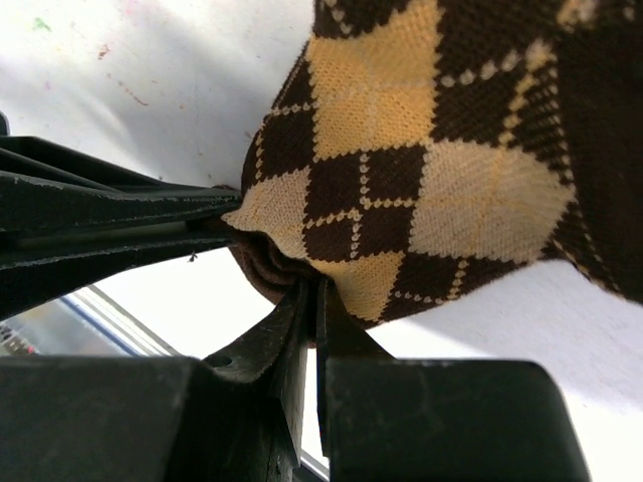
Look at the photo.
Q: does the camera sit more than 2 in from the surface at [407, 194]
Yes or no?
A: Yes
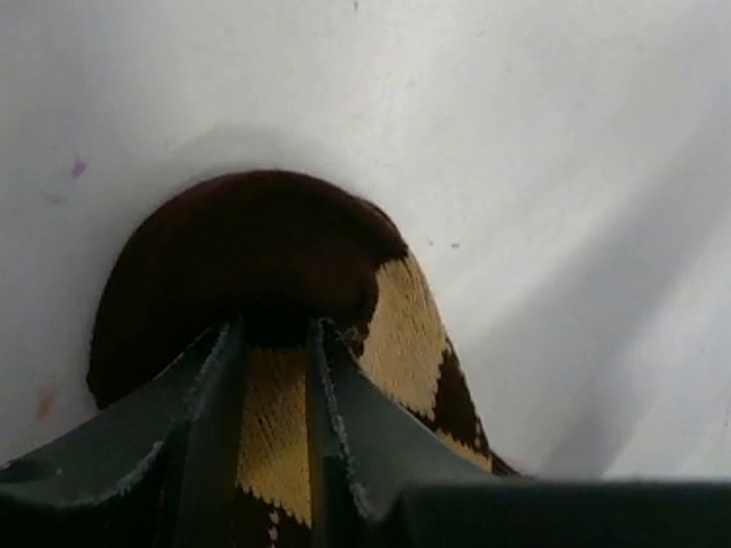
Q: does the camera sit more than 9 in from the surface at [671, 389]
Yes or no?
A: Yes
